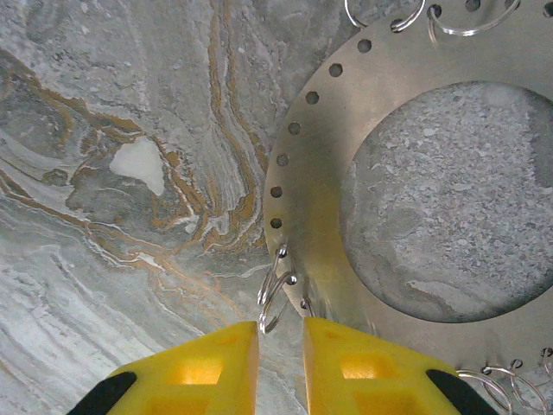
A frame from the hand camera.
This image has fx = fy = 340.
sensor-to-perforated disc at [320, 173] distance (inches) ... 4.7
TCP lateral offset to the perforated disc at [320, 173] (inches; count right as positive) ... 0.6
